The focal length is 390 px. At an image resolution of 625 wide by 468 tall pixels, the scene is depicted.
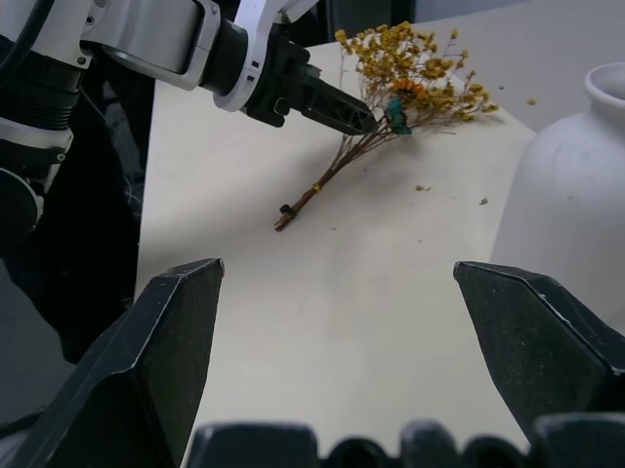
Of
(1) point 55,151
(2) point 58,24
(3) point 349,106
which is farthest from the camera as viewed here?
(3) point 349,106

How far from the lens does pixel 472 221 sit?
30.9 cm

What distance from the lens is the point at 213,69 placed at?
0.258 m

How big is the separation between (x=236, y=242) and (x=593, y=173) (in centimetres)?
23.7

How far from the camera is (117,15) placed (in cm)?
21.8

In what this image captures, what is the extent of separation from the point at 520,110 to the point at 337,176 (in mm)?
231

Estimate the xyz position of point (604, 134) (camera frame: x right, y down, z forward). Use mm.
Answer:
(130, -43, 166)

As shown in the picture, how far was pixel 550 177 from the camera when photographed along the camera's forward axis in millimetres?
186

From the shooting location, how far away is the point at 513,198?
0.698ft

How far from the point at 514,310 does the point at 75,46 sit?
0.254m

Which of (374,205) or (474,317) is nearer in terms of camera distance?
(474,317)

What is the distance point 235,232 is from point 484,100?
30.7cm

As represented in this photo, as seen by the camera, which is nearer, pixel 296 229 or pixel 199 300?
pixel 199 300

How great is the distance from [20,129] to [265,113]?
0.156 metres

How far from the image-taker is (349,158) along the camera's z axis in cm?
37.3

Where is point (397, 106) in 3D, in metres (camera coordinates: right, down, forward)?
(0.084, -0.117, 0.357)

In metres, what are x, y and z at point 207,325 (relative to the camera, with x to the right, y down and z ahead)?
(-0.023, 0.022, 0.090)

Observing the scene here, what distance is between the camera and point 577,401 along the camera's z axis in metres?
0.063

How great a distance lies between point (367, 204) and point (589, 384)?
278 mm

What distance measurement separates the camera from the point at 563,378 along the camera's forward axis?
65 millimetres

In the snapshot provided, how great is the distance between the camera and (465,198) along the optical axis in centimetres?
32.9

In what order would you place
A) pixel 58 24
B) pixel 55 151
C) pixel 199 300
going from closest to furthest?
pixel 199 300, pixel 58 24, pixel 55 151

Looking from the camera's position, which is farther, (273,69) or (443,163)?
(443,163)
